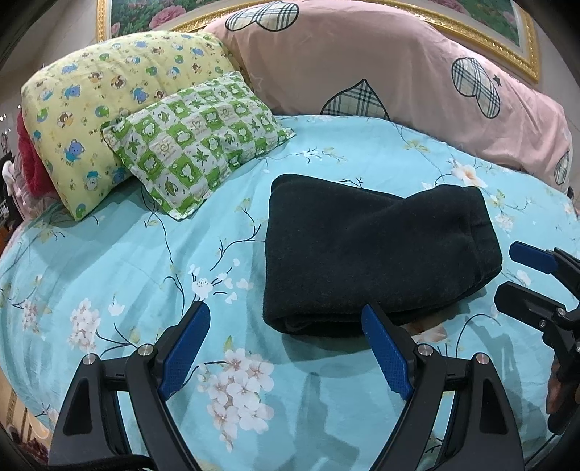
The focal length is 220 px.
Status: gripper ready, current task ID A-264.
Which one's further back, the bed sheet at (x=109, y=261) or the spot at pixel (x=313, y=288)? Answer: The bed sheet at (x=109, y=261), I'd say.
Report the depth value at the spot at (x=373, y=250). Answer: Estimated at 0.171 m.
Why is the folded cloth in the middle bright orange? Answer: The folded cloth isn't orange; it is black or very dark.
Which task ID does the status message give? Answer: A-264
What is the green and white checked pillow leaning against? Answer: It is leaning against the yellow patterned pillow.
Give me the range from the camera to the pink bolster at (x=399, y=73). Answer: The camera is 0.360 m from the pink bolster at (x=399, y=73).
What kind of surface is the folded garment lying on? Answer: A bed with a floral sheet
